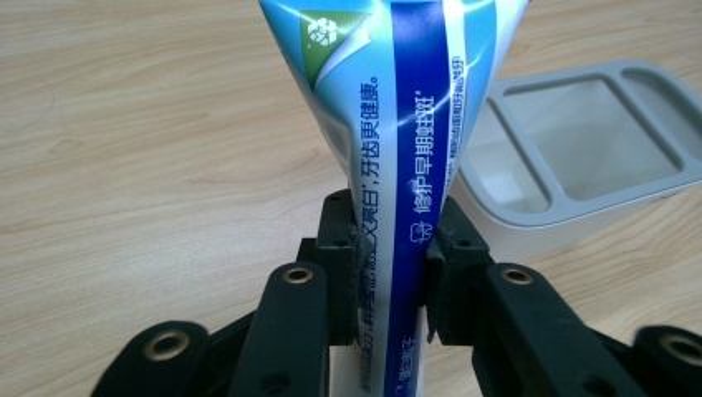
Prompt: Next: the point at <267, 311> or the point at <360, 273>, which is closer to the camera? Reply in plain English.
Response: Going with the point at <267, 311>.

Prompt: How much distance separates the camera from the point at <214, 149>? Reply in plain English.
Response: 27.6 centimeters or so.

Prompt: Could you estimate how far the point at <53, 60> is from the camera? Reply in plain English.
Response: The camera is 29.6 centimeters from the point at <53, 60>.

